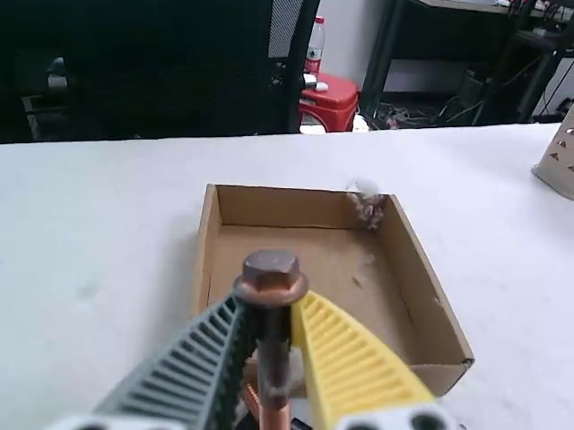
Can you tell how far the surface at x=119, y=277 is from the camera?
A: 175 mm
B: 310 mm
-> B
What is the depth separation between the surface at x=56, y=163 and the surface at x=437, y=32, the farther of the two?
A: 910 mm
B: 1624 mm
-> B
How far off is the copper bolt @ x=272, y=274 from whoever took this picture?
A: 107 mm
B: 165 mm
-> A
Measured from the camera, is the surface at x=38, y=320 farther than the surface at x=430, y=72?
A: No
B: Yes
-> A
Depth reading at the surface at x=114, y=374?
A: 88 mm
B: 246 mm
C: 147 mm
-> B
